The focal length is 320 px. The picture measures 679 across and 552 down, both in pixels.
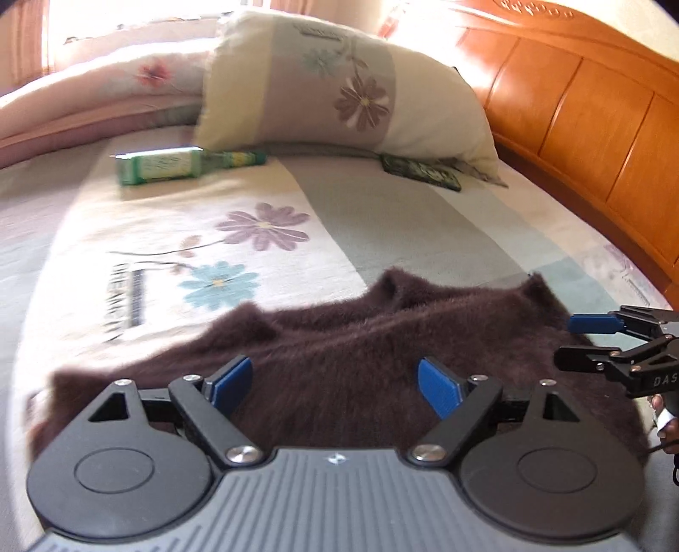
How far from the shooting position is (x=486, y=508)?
41 mm

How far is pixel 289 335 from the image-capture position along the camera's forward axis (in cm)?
22.1

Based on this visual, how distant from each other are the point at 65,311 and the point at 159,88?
0.537 m

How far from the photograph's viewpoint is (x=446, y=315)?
0.718 feet

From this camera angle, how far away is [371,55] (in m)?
0.483

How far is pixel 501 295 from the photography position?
256mm

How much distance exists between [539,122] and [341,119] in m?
0.652

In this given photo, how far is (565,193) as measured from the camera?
667 millimetres

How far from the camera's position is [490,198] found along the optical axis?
1.823ft

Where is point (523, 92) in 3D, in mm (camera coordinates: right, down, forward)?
(582, -601, 716)

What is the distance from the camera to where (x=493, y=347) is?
0.211m

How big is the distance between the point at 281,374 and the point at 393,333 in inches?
2.94

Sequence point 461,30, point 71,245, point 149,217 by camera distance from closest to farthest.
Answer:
point 71,245 → point 149,217 → point 461,30

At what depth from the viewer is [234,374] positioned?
116 mm

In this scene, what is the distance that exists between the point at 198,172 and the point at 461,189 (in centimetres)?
46.2

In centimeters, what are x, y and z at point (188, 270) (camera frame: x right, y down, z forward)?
(-14.1, -1.5, 27.9)

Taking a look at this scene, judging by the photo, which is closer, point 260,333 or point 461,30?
point 260,333

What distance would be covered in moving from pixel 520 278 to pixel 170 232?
0.429 m

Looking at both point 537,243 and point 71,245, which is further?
point 537,243

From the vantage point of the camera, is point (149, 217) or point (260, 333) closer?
point (260, 333)

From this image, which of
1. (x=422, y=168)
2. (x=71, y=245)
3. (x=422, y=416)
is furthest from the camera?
(x=422, y=168)

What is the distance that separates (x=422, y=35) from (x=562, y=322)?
4.607 ft

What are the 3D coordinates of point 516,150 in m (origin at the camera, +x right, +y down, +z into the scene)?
(0.545, -0.411, 0.780)
